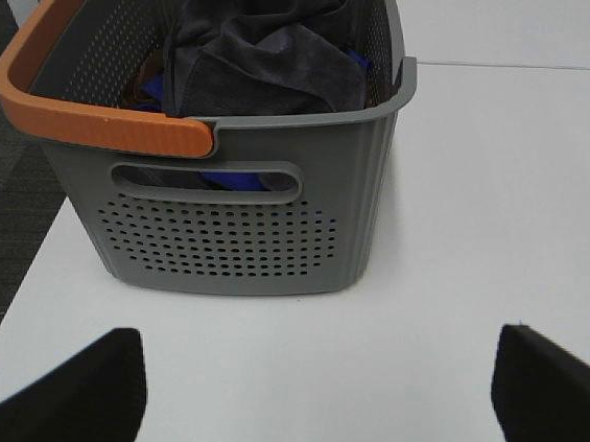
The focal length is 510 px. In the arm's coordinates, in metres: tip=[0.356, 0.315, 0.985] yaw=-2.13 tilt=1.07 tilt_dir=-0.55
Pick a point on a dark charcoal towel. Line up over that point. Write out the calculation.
Dark charcoal towel: at (264, 63)
Spot straight below the gripper: below the image
Offset right in the image ≈ -0.050 m
Offset up in the image ≈ 0.396 m
Image right, in the arm's axes = (cos(yaw), sin(yaw)) = (cos(-2.13), sin(-2.13)) = (-0.531, -0.848)
Image up, in the arm's axes = (-sin(yaw), cos(yaw)) = (0.848, -0.531)
Move = offset right × image right + offset up × image up = -0.050 × (-0.531, -0.848) + 0.396 × (0.848, -0.531) = (0.362, -0.168) m
New position = tip + move = (0.356, 0.315) + (0.362, -0.168) = (0.718, 0.147) m
Distance to move = √(0.362² + (-0.168)²) = 0.399 m
Lined up already (within 0.02 m)? 0.399 ≥ 0.02, so no
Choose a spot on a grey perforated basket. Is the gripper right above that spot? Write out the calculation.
Grey perforated basket: at (239, 231)
Spot straight below the gripper: below the image
Offset right in the image ≈ -0.054 m
Offset up in the image ≈ 0.180 m
Image right, in the arm's axes = (cos(yaw), sin(yaw)) = (cos(-2.13), sin(-2.13)) = (-0.531, -0.848)
Image up, in the arm's axes = (-sin(yaw), cos(yaw)) = (0.848, -0.531)
Move = offset right × image right + offset up × image up = -0.054 × (-0.531, -0.848) + 0.180 × (0.848, -0.531) = (0.181, -0.050) m
New position = tip + move = (0.356, 0.315) + (0.181, -0.050) = (0.537, 0.265) m
Distance to move = √(0.181² + (-0.050)²) = 0.188 m
Lined up (within 0.02 m)? 0.188 ≥ 0.02, so no
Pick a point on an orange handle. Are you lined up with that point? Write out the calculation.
Orange handle: at (93, 116)
Spot straight below the gripper: below the image
Offset right in the image ≈ -0.122 m
Offset up in the image ≈ 0.177 m
Image right, in the arm's axes = (cos(yaw), sin(yaw)) = (cos(-2.13), sin(-2.13)) = (-0.531, -0.848)
Image up, in the arm's axes = (-sin(yaw), cos(yaw)) = (0.848, -0.531)
Move = offset right × image right + offset up × image up = -0.122 × (-0.531, -0.848) + 0.177 × (0.848, -0.531) = (0.215, 0.009) m
New position = tip + move = (0.356, 0.315) + (0.215, 0.009) = (0.571, 0.324) m
Distance to move = √(0.215² + 0.009²) = 0.215 m
Lined up (within 0.02 m)? 0.215 ≥ 0.02, so no
